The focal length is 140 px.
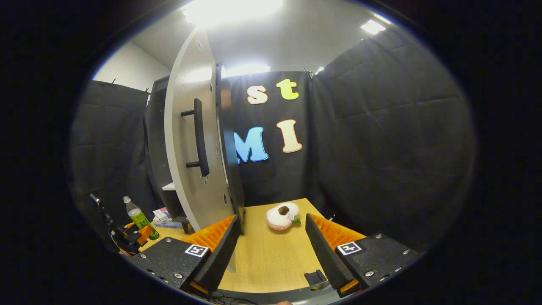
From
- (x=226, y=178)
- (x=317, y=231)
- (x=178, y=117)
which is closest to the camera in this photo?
(x=317, y=231)

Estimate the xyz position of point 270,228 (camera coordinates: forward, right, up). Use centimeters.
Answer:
(59.9, -0.4, -41.8)

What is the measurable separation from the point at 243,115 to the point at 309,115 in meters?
0.55

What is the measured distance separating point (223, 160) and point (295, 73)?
1228mm

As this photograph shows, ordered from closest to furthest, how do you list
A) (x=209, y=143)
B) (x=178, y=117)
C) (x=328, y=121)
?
(x=178, y=117) < (x=209, y=143) < (x=328, y=121)

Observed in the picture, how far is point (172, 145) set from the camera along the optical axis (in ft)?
0.49

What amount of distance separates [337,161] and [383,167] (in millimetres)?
362

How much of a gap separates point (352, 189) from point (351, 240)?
2.623 ft

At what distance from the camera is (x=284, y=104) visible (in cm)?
106.3

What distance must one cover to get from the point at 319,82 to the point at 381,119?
2.220 ft

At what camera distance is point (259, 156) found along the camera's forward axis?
3.306 ft

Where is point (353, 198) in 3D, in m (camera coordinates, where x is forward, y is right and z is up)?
(0.704, 0.522, -0.307)

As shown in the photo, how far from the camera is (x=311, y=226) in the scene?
12.3 cm

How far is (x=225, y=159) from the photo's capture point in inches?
18.15

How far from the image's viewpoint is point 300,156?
1021mm

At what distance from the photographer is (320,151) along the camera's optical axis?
39.67 inches

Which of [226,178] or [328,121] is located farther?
[328,121]

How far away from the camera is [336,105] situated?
0.81m

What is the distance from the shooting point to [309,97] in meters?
1.08

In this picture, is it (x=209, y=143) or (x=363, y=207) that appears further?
(x=363, y=207)

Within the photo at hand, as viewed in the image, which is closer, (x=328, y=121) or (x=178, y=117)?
(x=178, y=117)

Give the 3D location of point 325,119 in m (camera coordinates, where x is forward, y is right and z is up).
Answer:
(0.943, 0.412, 0.314)

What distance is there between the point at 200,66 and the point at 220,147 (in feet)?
1.04
